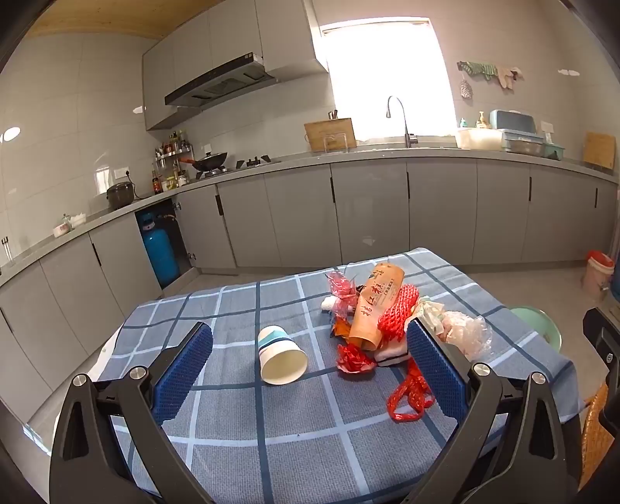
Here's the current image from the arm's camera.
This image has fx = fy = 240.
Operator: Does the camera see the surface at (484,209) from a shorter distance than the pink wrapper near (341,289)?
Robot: Nope.
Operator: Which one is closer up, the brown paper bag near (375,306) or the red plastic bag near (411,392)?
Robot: The red plastic bag.
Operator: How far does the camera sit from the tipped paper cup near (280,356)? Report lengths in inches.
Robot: Approximately 12.5 inches.
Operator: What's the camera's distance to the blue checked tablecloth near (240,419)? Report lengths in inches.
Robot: Approximately 10.6 inches.
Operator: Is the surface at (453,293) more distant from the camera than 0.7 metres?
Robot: Nope.
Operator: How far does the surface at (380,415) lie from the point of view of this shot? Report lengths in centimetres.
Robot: Approximately 24.6 centimetres.
